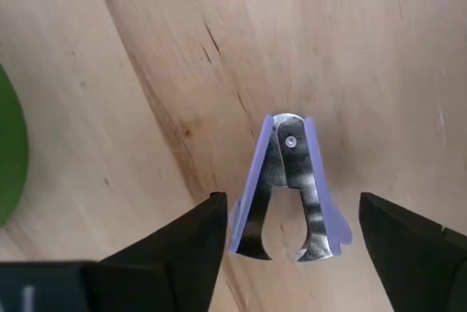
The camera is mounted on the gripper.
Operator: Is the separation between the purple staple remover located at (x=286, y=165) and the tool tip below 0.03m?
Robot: Yes
